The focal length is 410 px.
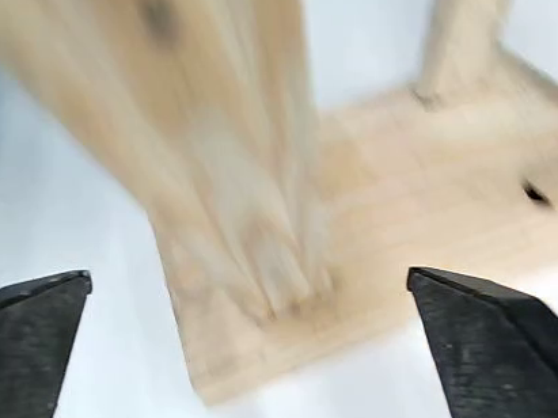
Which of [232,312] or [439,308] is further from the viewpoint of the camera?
[232,312]

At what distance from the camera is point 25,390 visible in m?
0.065

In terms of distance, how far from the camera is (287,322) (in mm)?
194

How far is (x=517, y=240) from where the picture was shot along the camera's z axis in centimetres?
20.9

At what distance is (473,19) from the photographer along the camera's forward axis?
0.240 meters

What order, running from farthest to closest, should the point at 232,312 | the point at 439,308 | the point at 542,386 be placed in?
the point at 232,312, the point at 439,308, the point at 542,386

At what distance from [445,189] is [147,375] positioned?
182 mm

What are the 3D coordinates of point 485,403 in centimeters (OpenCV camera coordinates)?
(3.5, 3.4, 7.0)

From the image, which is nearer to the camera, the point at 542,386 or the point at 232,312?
the point at 542,386

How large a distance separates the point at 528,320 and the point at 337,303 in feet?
0.436

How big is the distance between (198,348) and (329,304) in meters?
0.067

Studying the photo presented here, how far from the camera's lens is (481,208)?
0.222 metres

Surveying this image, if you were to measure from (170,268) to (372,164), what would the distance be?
130 millimetres

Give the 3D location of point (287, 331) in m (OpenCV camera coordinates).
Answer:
(0.004, 0.059, 0.192)

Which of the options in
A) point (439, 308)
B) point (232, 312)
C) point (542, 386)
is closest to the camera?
point (542, 386)

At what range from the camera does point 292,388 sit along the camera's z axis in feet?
0.581

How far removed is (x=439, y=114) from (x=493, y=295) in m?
0.213

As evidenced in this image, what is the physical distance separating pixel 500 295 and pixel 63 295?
87 millimetres

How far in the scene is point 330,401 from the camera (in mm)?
172

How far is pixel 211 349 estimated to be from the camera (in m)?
0.192

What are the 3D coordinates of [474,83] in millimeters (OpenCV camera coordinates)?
(117, -74, 275)

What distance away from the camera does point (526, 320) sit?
0.221 ft
